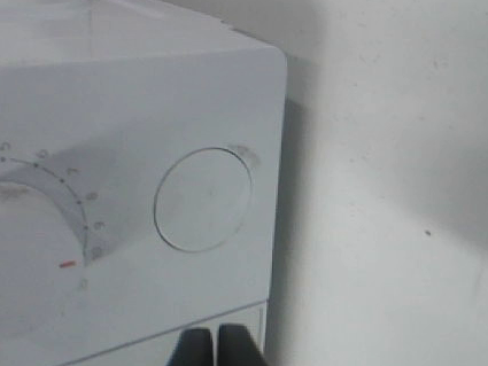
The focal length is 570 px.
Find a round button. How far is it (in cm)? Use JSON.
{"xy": [201, 199], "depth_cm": 17.6}
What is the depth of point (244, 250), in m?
0.193
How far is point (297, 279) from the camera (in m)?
0.222
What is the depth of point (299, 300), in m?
0.223
